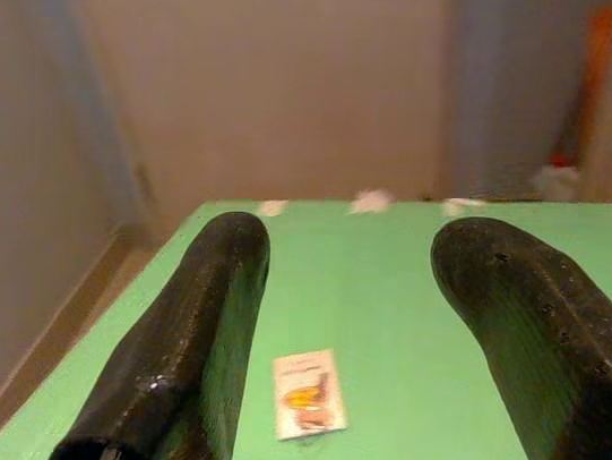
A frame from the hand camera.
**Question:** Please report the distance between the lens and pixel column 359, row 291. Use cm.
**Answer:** 46.5

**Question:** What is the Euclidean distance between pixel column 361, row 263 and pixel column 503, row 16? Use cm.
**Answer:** 77.1

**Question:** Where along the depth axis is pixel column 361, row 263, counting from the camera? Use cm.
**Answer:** 50.4

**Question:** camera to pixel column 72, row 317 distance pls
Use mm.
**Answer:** 1155

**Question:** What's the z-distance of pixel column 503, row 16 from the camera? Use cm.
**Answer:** 95.6

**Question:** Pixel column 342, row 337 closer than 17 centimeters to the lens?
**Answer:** no

